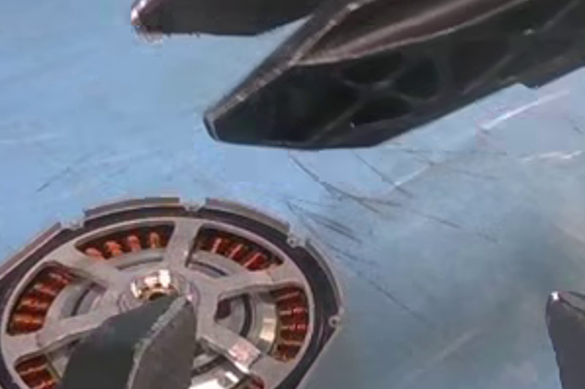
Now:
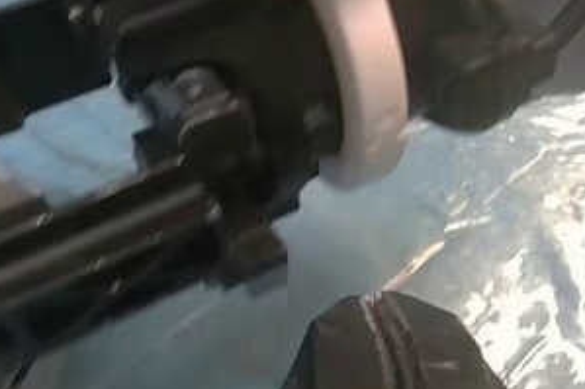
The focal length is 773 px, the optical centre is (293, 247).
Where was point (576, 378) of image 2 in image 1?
out of view
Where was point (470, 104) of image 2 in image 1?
moved
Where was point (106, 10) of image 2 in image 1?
moved
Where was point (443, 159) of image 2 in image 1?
out of view
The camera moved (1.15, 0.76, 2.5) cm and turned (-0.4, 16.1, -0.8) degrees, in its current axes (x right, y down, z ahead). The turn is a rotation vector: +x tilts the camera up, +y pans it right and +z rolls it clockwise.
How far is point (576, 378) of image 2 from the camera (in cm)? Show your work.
In image 1: out of view, so can't triangulate
Depth by eye ≈ 22.8 cm
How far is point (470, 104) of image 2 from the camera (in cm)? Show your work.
In image 1: it moved, so can't triangulate
Depth by eye ≈ 15.6 cm
